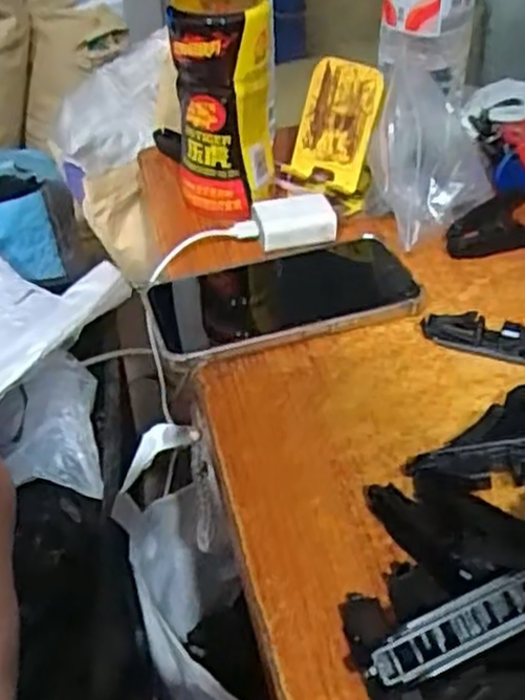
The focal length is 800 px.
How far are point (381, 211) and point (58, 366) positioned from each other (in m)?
0.44

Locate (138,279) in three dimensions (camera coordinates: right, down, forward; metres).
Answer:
(-0.121, -0.069, 0.776)

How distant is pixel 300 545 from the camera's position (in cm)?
37.4

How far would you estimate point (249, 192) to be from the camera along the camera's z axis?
575 millimetres

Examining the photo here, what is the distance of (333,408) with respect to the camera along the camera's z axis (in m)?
0.44

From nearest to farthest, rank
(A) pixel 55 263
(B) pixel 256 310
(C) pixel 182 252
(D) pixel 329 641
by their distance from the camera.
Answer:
(D) pixel 329 641 < (C) pixel 182 252 < (B) pixel 256 310 < (A) pixel 55 263

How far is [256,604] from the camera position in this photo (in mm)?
347

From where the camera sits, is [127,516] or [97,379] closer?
[127,516]

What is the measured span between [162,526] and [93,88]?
50.4 centimetres

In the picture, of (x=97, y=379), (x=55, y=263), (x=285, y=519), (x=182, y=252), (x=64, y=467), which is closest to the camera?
(x=285, y=519)

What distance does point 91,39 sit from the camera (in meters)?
1.33

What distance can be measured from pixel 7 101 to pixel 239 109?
938 millimetres

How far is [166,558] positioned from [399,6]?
21.15 inches

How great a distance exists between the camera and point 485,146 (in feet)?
1.96

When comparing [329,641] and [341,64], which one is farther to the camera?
[341,64]

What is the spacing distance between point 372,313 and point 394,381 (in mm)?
52

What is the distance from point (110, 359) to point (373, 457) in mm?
585

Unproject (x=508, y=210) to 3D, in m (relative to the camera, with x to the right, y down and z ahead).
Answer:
(0.169, -0.097, 0.549)

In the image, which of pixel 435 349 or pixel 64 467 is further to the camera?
pixel 64 467

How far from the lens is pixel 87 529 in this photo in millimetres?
819

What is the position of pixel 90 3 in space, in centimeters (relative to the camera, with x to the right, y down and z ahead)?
(-27.0, -54.5, 122.8)

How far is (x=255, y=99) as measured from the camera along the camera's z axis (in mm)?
548

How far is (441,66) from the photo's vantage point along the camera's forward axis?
61.9 cm
